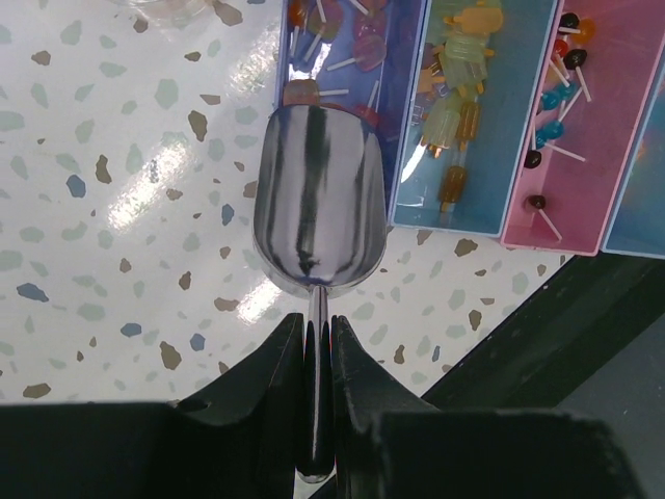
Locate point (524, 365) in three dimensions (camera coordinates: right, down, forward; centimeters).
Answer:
(17.2, 10.5, 37.5)

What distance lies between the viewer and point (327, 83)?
0.278 metres

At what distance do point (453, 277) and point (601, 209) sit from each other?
11.9 centimetres

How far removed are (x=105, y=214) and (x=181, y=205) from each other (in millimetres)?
53

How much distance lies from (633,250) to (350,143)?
0.232 metres

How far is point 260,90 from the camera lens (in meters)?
0.279

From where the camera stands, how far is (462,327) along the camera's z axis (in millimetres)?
360

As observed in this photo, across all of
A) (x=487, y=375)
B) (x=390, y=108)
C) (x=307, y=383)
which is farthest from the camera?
(x=487, y=375)

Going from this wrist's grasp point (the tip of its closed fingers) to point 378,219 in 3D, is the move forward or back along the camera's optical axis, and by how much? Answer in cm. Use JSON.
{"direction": "forward", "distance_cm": 2.6}

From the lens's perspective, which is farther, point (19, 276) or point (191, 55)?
point (19, 276)

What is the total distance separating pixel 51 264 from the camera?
0.293m

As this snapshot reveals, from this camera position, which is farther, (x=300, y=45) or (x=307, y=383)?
(x=300, y=45)

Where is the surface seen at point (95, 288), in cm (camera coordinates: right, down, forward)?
(-18.4, 2.7, 30.3)

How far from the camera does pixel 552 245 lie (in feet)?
0.898

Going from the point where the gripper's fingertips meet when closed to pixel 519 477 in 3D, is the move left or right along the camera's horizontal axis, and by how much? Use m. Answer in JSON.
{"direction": "right", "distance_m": 0.022}

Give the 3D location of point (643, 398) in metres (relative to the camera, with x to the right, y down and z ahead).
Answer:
(0.311, 0.149, 0.409)

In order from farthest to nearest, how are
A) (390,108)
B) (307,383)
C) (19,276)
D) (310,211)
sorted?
(19,276) → (390,108) → (310,211) → (307,383)

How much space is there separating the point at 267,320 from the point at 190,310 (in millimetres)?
61

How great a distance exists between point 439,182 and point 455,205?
23mm

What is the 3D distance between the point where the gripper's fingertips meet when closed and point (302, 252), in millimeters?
26

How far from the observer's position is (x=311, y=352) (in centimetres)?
12.7

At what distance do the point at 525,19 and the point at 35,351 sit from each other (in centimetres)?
41.8

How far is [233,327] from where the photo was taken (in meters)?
0.328

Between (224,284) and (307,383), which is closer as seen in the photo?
(307,383)

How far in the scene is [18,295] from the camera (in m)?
0.296

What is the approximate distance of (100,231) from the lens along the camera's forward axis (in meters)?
0.291

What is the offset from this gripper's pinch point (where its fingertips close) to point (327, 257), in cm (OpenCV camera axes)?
(0.4, -2.3, 0.8)
